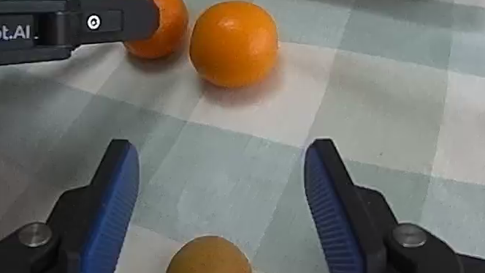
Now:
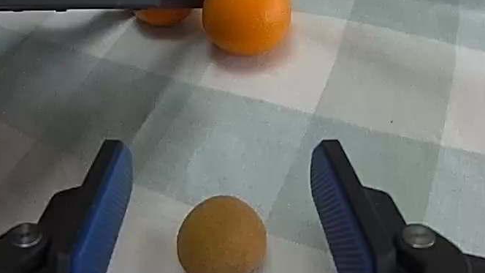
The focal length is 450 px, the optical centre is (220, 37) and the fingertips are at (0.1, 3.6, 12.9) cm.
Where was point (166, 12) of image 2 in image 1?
[155, 45]
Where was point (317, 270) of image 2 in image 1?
out of view
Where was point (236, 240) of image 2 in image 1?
out of view
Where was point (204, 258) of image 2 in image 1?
out of view
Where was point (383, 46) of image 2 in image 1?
[373, 75]
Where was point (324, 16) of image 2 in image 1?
[314, 45]
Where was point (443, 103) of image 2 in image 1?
[434, 132]
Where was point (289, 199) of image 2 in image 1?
[277, 235]
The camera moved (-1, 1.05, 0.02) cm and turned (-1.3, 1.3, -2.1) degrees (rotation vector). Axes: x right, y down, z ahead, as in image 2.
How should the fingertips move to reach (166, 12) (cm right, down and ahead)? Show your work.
In image 1: (155, 45)
Lens distortion: small
Without the rotation = (155, 45) rotated by (1.3, -1.3, 2.1) degrees = (144, 32)
Disparity in x = 144 - 166 = -22 px
Pixels from centre = 144 - 220 = -76 px
Depth = (focal length * move right - pixels from centre * move ahead) / disparity = (450 * (-1) - (-76) * 0.02) / (-22) = (-450 - (-1.52)) / (-22) = -448.48 / (-22) = 20.4 cm
Right of the camera = (x - centre x) * depth / focal length = (166 - 220) * 20.4 / 450 = -2.4 cm
Down from the camera = (y - centre y) * depth / focal length = (12 - 37) * 20.4 / 450 = -1.1 cm
From the fingertips = (right, down, depth) - fingertips = (-2.4, -1.1, 20.4) - (0.1, 3.6, 12.9) = (-2.5, -4.7, 7.5) cm
Between the fingers? no
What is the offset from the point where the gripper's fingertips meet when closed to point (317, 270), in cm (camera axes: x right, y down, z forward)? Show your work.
In image 1: out of view, so can't triangulate
Depth by eye ≈ 12.9 cm
Right of the camera ≈ 3.1 cm
Down from the camera ≈ 7.5 cm
From the fingertips = (right, down, depth) - fingertips = (3.1, 7.5, 12.9) - (0.1, 3.6, 12.9) = (3.0, 3.9, 0.0) cm
Between the fingers? no
